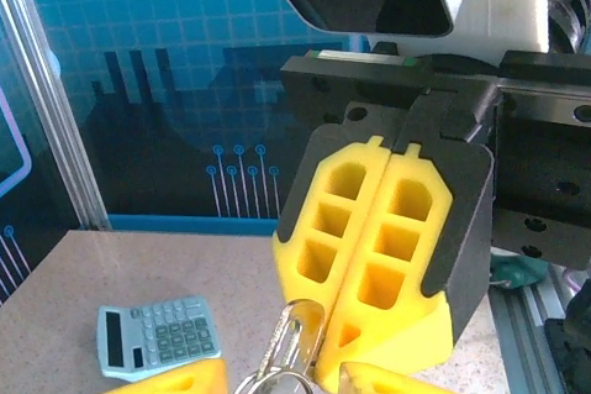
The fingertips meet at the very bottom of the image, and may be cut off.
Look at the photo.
How far into the scene is the slim grey metal key at (296, 332), counting from the camera, in mm?

Relative to the camera, the slim grey metal key at (296, 332) sits at a depth of 114 mm.

How far across, left or right, is the slim grey metal key at (296, 332) from the jaws, in mm?

The horizontal offset in the image from the tool tip to the slim grey metal key at (296, 332) is 3 mm right.

